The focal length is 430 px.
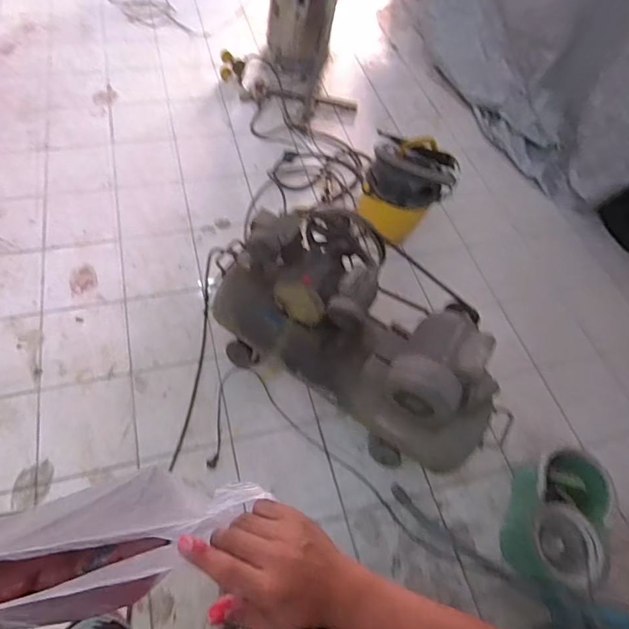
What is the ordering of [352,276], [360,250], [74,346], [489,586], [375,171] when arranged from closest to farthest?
[352,276], [360,250], [489,586], [74,346], [375,171]

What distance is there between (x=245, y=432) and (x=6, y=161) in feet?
5.82

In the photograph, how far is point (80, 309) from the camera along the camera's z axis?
160.8 cm

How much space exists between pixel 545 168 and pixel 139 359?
228.9 centimetres

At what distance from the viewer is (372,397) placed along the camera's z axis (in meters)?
1.26

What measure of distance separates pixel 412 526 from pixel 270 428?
0.54m

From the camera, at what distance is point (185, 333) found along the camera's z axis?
1611 millimetres

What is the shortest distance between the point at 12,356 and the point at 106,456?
1.745ft

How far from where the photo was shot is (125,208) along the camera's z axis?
1.90m

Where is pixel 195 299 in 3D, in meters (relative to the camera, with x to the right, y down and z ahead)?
(-0.480, -0.063, 1.680)

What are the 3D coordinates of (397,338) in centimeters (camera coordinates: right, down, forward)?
(21.7, 6.1, 118.7)

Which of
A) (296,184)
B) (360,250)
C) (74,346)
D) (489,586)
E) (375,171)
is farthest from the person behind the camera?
(296,184)

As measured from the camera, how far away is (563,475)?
155.2 cm

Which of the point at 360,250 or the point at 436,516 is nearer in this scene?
the point at 360,250

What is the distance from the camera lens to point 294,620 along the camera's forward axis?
1.189 feet

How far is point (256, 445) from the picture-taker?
1481 millimetres

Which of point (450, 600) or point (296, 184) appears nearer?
point (450, 600)

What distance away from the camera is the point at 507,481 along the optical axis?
1.54 metres

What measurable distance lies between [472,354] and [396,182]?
0.90m

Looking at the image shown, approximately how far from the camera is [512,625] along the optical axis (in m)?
1.30

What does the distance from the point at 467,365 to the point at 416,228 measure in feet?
3.46

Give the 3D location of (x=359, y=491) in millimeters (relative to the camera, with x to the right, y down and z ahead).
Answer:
(141, 584, 1486)
